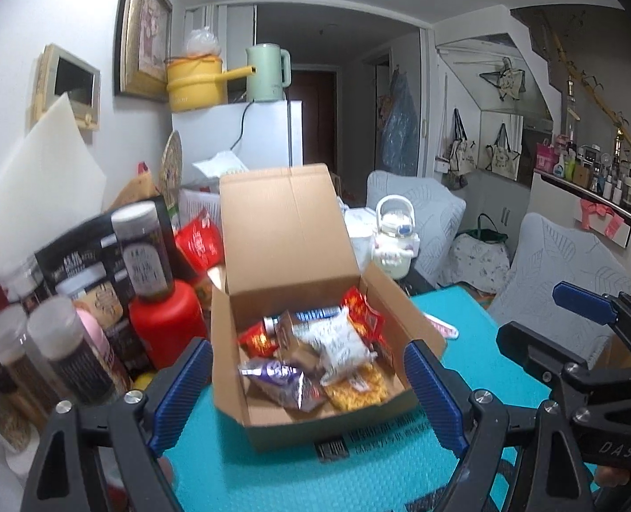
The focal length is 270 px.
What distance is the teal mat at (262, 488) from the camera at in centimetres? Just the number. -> 23
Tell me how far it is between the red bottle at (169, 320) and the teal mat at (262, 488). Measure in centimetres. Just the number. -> 23
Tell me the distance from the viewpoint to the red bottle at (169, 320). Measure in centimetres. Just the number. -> 29
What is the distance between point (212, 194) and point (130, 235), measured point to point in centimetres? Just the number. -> 33
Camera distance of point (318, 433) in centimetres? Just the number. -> 27
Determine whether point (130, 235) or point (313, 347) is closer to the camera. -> point (130, 235)
